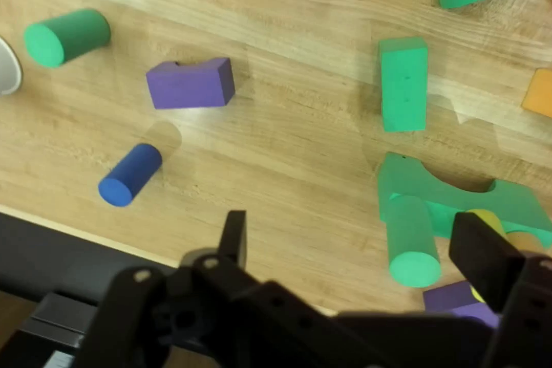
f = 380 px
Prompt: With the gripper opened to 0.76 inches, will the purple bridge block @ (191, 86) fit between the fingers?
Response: No

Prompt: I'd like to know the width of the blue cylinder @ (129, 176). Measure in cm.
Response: Roughly 3.7 centimeters.

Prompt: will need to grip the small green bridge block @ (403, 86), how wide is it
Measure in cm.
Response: I'd estimate 3.8 centimeters.

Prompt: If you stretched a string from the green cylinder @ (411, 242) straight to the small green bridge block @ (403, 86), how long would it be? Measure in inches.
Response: ~5.3 inches

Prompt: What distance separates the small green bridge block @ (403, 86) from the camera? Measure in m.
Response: It's 0.324 meters away.

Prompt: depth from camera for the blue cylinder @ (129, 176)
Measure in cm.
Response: It's 40.6 centimeters away.

